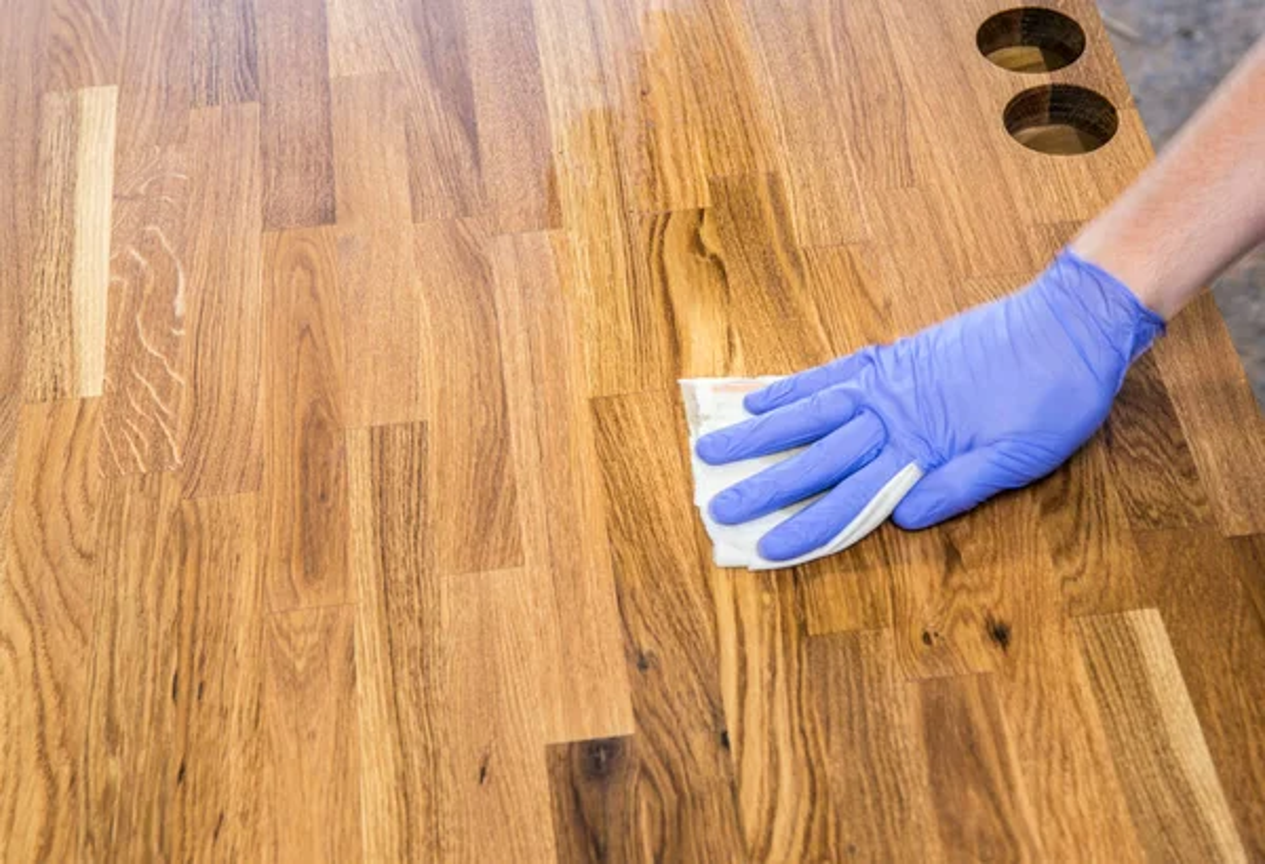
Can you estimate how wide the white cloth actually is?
10.3 cm
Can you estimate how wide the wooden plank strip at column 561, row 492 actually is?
3.5 cm
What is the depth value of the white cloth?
I'd say 94.9 cm.
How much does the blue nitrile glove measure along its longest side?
Around 22.0 cm long.
